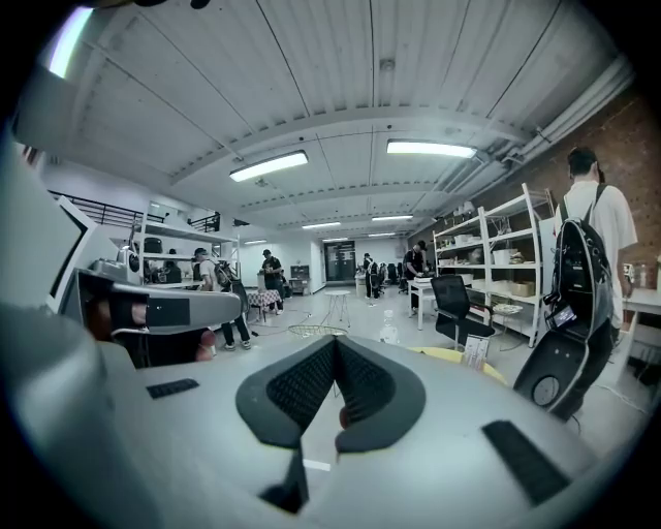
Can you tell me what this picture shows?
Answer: A wide-angle view from a gripper shows a bright workshop with white shelves, tables, chairs and several people, one of them wearing a black backpack on the right.
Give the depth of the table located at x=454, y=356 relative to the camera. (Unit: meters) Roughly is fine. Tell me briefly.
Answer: Maybe 0.6 metres.
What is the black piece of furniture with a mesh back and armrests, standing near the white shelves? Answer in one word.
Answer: Chair
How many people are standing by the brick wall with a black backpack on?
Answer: There is one person there.
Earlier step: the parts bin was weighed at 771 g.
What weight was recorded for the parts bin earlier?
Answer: 771 g
